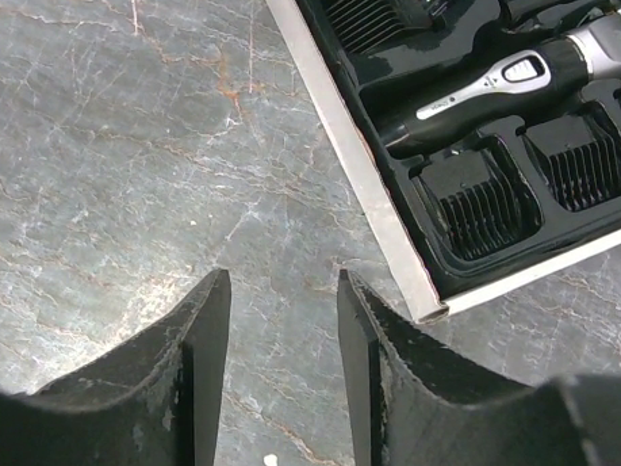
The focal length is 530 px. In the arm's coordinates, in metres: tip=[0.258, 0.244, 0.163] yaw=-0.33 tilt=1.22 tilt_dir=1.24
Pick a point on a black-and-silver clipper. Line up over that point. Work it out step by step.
Black-and-silver clipper: pixel (610, 48)
Spot straight below the gripper: (289, 345)
Offset right in the image ≈ 0.181 m
Offset up in the image ≈ 0.153 m
Image right, in the arm's axes = (cos(yaw), sin(yaw)) = (cos(-0.33), sin(-0.33)) = (0.946, -0.324)
Image up, in the arm's axes = (-sin(yaw), cos(yaw)) = (0.324, 0.946)
Move = offset right · image right + offset up · image up = 0.181 · (0.946, -0.324) + 0.153 · (0.324, 0.946) = (0.221, 0.086) m
Target = tip + move = (0.258, 0.244) + (0.221, 0.086) = (0.479, 0.330) m
Length of the move = √(0.221² + 0.086²) = 0.237 m
Lined up to begin with (within 0.02 m)? 0.237 ≥ 0.02, so no
